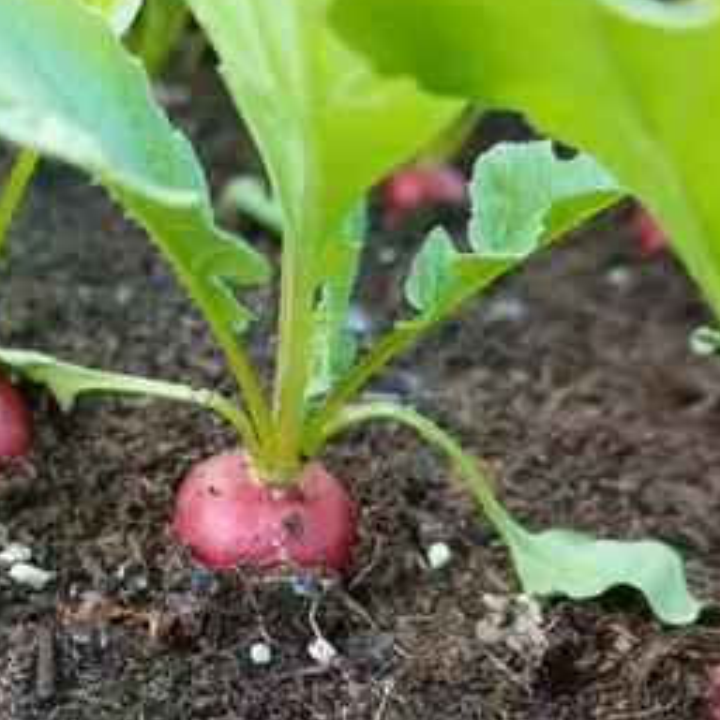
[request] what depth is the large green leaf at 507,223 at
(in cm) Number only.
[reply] 36.2
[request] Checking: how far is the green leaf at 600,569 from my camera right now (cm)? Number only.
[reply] 36.4
